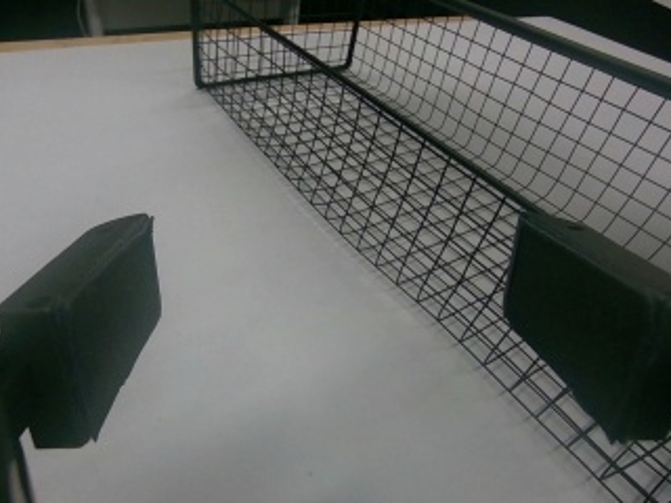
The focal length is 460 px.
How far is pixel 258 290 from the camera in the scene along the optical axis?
20.3 cm

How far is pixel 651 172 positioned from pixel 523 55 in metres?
0.237

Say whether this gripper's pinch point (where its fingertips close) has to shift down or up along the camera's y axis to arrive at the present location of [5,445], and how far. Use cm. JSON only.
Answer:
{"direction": "down", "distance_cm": 2.6}

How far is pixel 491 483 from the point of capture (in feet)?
0.514

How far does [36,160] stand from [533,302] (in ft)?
0.869

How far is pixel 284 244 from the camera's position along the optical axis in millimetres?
229

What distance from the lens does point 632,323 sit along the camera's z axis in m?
0.073

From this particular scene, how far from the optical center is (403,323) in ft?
0.667

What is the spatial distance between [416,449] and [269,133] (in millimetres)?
216

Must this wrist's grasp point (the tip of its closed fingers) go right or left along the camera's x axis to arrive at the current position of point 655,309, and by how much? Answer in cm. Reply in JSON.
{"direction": "right", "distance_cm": 4.9}

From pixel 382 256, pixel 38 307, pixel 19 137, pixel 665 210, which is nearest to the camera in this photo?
pixel 38 307

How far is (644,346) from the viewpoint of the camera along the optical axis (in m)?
0.071

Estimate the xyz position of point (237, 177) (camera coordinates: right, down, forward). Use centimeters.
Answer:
(-5.8, -4.4, 26.6)

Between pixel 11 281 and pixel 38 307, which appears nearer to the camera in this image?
pixel 38 307

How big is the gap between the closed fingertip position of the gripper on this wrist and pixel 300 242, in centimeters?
12.6

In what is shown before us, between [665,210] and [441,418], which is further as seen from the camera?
[665,210]

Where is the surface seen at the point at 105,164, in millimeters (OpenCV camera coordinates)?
(-133, -50, 254)

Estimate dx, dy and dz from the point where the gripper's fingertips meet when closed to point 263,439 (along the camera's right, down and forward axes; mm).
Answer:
(-22, 68, 45)

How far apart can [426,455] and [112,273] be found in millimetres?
127

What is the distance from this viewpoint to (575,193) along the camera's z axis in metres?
0.313

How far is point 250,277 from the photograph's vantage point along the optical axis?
0.208m

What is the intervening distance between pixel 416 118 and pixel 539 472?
27.1 centimetres

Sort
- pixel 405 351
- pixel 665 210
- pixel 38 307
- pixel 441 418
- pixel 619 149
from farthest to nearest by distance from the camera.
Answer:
pixel 619 149
pixel 665 210
pixel 405 351
pixel 441 418
pixel 38 307

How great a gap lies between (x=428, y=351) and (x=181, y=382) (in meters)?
0.101

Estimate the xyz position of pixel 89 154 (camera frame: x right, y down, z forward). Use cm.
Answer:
(-14.5, -5.8, 25.8)

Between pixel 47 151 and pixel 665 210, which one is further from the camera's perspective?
pixel 665 210

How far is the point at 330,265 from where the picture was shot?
0.733ft
